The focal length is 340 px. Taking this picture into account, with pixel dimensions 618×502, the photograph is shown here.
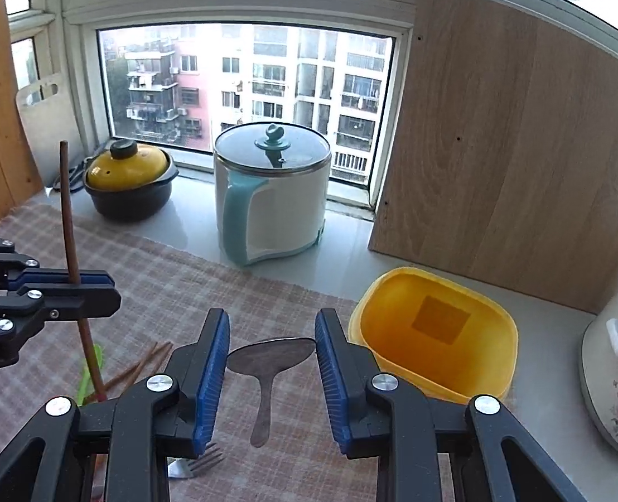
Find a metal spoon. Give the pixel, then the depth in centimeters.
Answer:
(270, 366), 12.6 centimeters

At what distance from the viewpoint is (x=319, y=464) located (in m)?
0.293

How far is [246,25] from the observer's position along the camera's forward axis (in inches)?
19.74

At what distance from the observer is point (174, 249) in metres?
0.496

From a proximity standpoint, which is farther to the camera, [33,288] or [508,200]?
[508,200]

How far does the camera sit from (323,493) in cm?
26.9

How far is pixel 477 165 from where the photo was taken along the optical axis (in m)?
0.433

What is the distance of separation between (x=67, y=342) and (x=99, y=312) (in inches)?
11.17

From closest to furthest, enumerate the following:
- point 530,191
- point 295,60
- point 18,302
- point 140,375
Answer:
point 18,302 → point 140,375 → point 530,191 → point 295,60

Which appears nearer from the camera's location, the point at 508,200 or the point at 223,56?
the point at 508,200

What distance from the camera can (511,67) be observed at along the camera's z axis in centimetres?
35.0

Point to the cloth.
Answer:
(279, 500)

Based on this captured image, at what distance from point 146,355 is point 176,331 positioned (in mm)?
49

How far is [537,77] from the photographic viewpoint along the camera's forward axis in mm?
343

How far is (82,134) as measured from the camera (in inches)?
25.57

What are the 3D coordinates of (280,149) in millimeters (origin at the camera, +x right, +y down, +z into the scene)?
(-37, -138, 452)

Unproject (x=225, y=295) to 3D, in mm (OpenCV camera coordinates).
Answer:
(-109, 60, 441)

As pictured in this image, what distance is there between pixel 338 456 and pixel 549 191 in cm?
44.8

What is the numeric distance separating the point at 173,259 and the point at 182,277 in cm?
4.0
